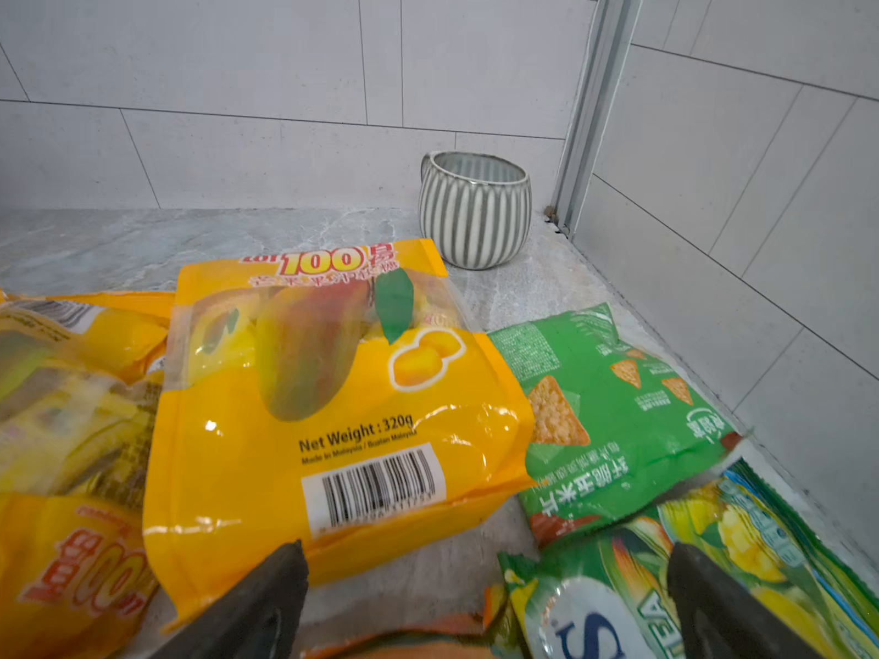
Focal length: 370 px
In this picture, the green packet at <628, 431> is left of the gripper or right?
right
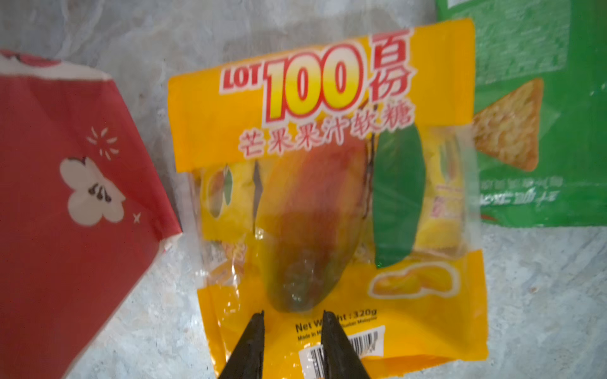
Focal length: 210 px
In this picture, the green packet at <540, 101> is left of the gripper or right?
right
